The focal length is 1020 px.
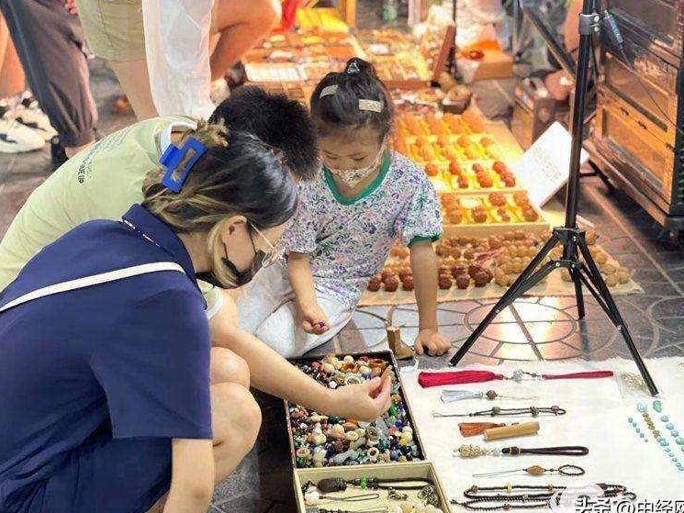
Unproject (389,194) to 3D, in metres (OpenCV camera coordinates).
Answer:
(0.14, -0.19, 3.07)

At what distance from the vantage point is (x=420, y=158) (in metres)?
4.48

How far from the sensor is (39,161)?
475 cm

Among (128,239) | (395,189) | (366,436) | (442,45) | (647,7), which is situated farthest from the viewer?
(442,45)

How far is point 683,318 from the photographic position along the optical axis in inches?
131

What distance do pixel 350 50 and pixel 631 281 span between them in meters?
2.83

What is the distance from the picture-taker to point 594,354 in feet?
10.3

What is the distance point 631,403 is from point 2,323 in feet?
5.86

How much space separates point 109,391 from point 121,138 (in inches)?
30.3

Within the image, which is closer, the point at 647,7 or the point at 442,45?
the point at 647,7

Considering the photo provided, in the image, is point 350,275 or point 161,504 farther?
point 350,275

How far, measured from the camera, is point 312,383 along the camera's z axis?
2.33m

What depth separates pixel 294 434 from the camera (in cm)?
260

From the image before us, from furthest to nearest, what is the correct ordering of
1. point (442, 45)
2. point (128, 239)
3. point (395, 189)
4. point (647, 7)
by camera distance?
point (442, 45)
point (647, 7)
point (395, 189)
point (128, 239)

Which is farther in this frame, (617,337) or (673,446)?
(617,337)

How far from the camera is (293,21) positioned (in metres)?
5.86

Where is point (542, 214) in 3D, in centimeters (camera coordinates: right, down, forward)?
(80, -17, 406)

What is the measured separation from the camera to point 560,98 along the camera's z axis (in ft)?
15.1

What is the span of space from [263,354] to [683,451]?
112 cm

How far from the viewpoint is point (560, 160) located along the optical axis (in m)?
4.13

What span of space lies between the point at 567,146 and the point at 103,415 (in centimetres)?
277

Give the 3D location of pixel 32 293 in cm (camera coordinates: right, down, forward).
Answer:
(-53, 6, 174)

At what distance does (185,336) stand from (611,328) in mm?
1936
